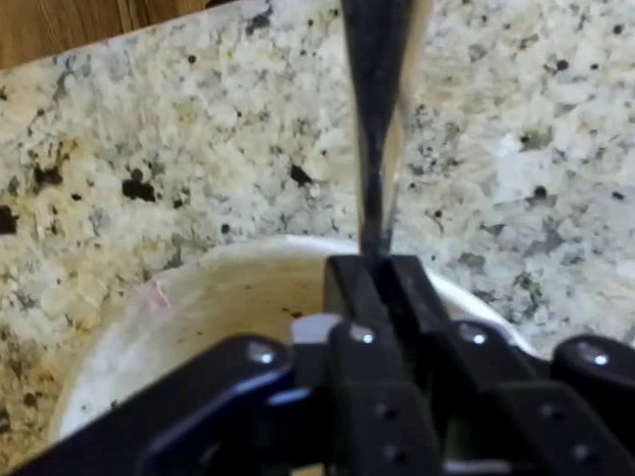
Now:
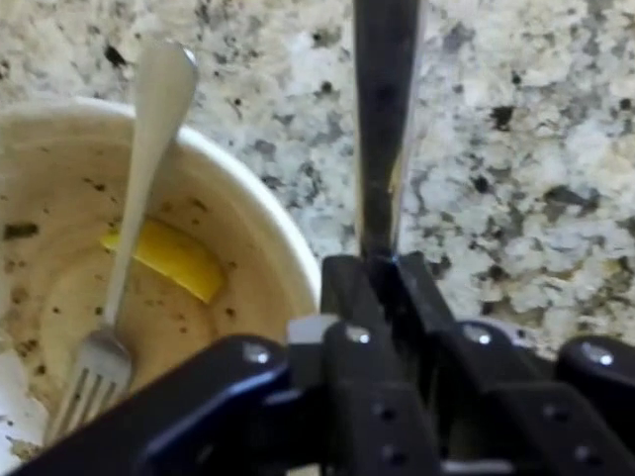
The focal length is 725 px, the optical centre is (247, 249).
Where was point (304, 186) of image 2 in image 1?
[520, 300]
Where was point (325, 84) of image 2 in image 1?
[539, 189]
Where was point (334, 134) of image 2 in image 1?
[553, 242]
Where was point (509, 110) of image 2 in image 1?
out of view
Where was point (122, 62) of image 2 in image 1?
[308, 181]
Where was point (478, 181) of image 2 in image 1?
out of view
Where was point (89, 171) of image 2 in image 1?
[288, 302]
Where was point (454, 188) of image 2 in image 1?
out of view
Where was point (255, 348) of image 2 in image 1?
on the gripper
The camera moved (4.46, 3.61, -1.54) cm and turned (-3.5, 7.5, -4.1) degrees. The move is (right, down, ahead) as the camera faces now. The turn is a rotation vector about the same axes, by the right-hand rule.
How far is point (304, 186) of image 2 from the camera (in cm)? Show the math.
In image 1: (520, 300)
Lens distortion: small
Corrected for the turn = (520, 300) rotated by (3.5, -7.5, 4.1) degrees = (413, 270)
Shift in x = 413 - 304 = 109 px
Pixels from centre = 413 - 247 = 166 px
Depth = (focal length · move right - pixels from centre · move ahead) / shift = (725 · 4.46 - 166 · (-1.54)) / 109 = (3233.5 - (-255.64)) / 109 = 3489.14 / 109 = 32.0 cm
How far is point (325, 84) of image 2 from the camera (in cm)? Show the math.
In image 1: (539, 189)
Lens distortion: small
Corrected for the turn = (539, 189) rotated by (3.5, -7.5, 4.1) degrees = (440, 165)
Shift in x = 440 - 325 = 115 px
Pixels from centre = 440 - 247 = 193 px
Depth = (focal length · move right - pixels from centre · move ahead) / shift = (725 · 4.46 - 193 · (-1.54)) / 115 = (3233.5 - (-297.22)) / 115 = 3530.72 / 115 = 30.7 cm
